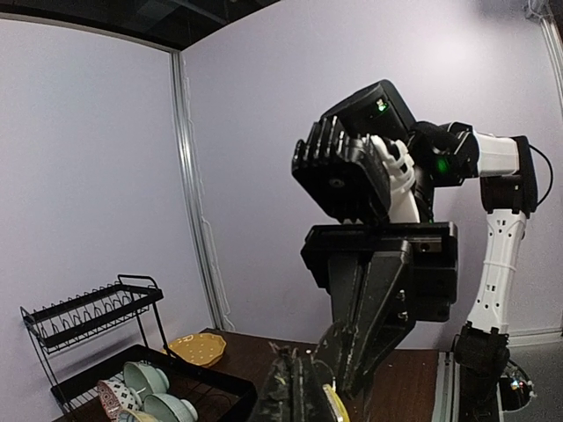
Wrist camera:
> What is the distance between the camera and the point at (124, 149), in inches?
The depth is 27.6 inches.
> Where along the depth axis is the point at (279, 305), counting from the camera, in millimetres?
I'd estimate 825 millimetres.
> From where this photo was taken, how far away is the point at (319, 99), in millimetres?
I'd estimate 664 millimetres.
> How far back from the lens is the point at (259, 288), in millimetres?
Maybe 851 millimetres.
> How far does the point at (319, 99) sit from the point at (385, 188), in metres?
Just about 0.592 metres.
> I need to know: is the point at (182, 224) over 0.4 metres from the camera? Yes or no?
Yes
